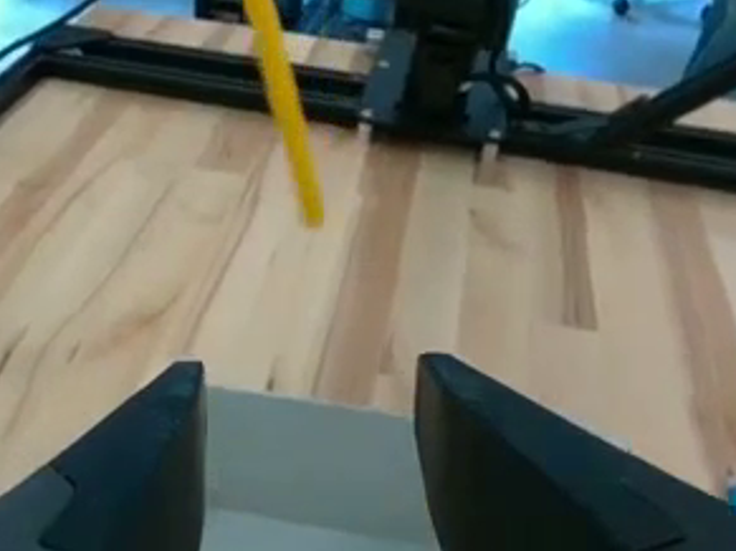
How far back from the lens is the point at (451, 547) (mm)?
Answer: 96 millimeters
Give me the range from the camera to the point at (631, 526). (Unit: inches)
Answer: 2.6 inches
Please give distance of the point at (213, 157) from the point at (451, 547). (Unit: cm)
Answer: 60.6 centimeters
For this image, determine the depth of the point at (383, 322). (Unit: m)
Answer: 0.538 meters
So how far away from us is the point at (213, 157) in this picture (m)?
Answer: 0.672 meters
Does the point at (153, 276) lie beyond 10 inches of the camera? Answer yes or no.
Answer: Yes
